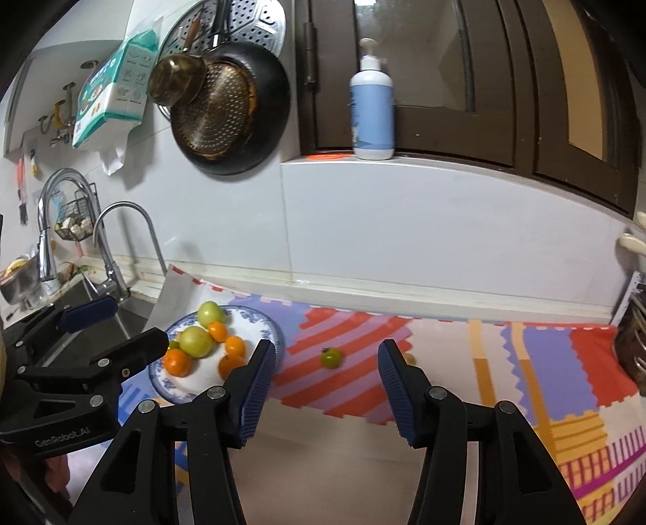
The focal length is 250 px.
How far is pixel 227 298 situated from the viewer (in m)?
0.450

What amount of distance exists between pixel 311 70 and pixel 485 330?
51.0 centimetres

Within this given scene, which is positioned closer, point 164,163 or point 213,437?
point 213,437

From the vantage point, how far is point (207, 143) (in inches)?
11.83

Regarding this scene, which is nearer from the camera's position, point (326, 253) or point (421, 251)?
point (421, 251)

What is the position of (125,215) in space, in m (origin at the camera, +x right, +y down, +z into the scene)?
(-0.535, -0.165, 0.487)

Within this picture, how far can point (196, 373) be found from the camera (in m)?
0.305

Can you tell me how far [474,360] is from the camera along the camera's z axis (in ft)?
1.013

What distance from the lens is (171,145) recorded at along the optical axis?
35.6 centimetres

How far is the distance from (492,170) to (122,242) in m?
0.899

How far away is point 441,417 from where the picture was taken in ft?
0.205

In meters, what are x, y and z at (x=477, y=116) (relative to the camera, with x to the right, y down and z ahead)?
(0.235, -0.251, 0.274)

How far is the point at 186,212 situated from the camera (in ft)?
1.399

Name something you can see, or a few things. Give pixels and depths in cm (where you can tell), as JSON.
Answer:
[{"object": "yellowish fruit", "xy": [410, 356]}, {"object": "small green fruit", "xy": [331, 358], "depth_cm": 31.4}]

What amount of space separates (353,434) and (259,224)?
1.116ft

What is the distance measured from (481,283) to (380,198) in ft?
0.696

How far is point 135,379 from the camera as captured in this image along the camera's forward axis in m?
0.277

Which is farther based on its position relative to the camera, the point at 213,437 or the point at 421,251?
the point at 421,251
